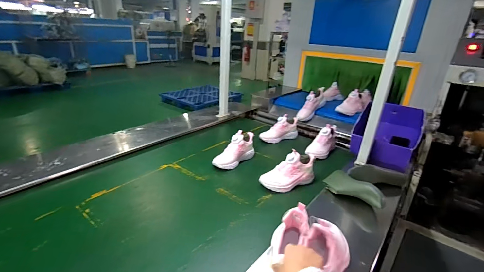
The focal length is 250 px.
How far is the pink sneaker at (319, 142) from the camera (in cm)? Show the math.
Opposite edges: (333, 124), (309, 155)
Real size across the line of sight ≈ 20.0 cm
Apparent size = √((333 − 309)² + (155 − 124)²) = 39 px
Depth = focal length × real size / apparent size = 250 × 20.0 / 39 = 128.2 cm
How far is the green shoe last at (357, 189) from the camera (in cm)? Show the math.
Opposite edges: (325, 178), (385, 204)
Real size across the line of sight ≈ 23.1 cm
Apparent size = √((385 − 325)² + (204 − 178)²) = 65 px
Depth = focal length × real size / apparent size = 250 × 23.1 / 65 = 88.8 cm
